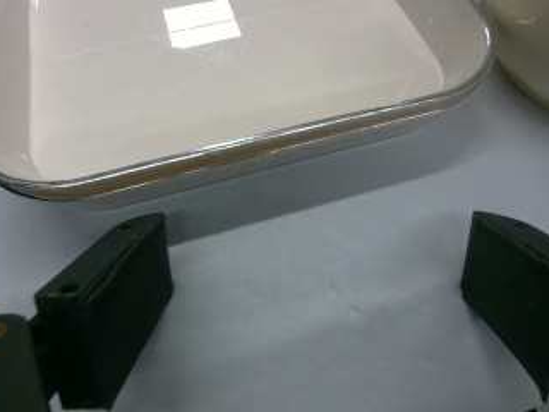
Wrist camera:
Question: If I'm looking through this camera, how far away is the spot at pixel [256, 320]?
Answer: 4.3 in

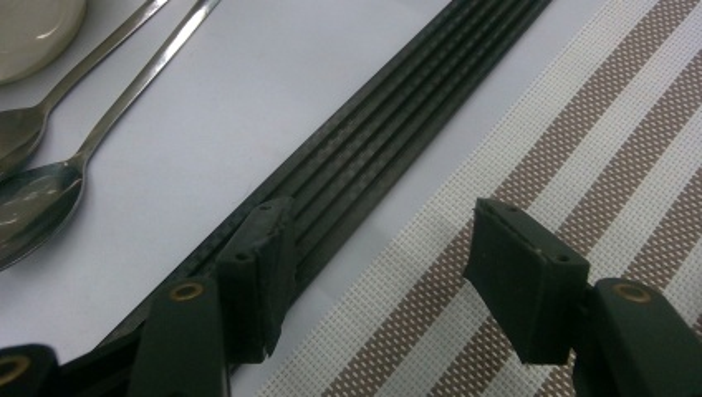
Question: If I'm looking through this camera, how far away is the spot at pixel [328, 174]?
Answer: 4.8 in

